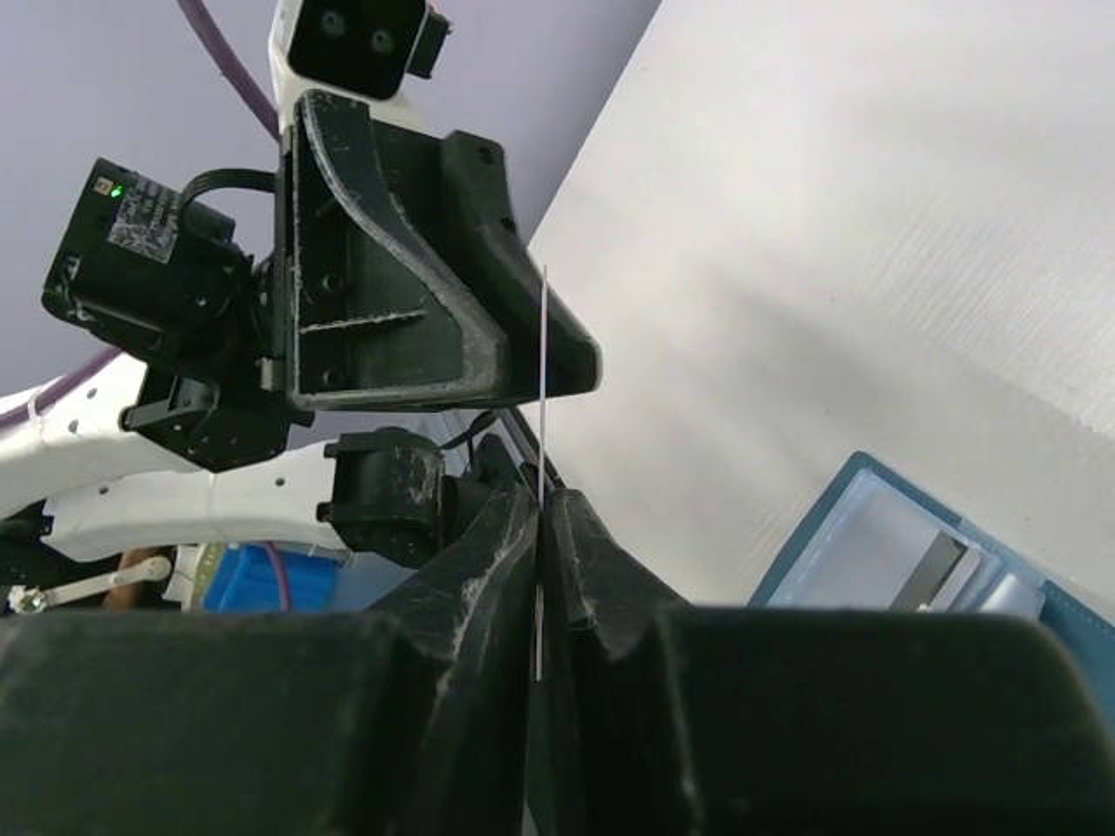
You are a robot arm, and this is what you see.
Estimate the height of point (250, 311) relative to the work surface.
9.9 inches
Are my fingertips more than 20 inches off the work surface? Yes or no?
no
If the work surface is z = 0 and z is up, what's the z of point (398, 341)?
9.0 inches
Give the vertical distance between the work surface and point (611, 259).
0.0 inches
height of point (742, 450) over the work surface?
0.0 inches
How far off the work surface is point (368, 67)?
9.7 inches
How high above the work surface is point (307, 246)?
10.0 inches
